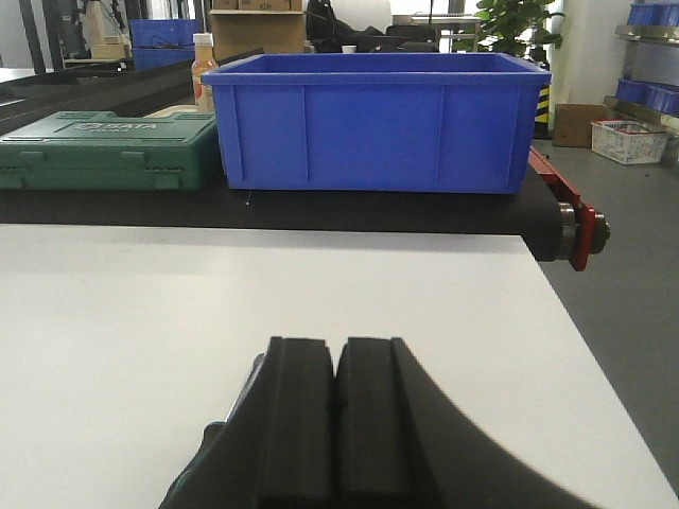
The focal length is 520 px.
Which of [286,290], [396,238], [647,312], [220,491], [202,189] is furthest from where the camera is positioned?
[647,312]

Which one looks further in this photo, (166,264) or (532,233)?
(532,233)

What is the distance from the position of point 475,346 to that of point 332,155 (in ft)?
1.237

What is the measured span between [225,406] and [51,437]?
12.8 centimetres

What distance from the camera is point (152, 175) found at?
2.617 feet

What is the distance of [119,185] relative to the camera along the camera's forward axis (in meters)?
0.810

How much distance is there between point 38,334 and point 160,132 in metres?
0.424

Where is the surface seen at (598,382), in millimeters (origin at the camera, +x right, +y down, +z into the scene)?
(222, 124, 452)

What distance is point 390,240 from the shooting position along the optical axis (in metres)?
0.732

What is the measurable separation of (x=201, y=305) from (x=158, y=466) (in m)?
0.221

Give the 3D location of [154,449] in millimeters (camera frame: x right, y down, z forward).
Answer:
(-134, 155, 386)

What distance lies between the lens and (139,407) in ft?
1.401

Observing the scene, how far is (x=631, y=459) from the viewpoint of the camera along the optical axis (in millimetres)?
373

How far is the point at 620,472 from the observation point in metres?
0.363

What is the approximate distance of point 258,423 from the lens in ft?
0.280

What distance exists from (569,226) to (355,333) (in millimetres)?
396

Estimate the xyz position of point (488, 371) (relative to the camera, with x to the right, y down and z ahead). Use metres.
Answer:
(0.132, 0.119, 0.466)

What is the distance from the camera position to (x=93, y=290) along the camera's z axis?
2.008ft

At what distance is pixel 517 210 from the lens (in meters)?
0.757

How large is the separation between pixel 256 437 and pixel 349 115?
0.691 meters

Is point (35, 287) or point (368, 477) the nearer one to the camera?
point (368, 477)

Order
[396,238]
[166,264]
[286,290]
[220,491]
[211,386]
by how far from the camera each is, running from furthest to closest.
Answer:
1. [396,238]
2. [166,264]
3. [286,290]
4. [211,386]
5. [220,491]

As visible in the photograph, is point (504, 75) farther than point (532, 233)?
No
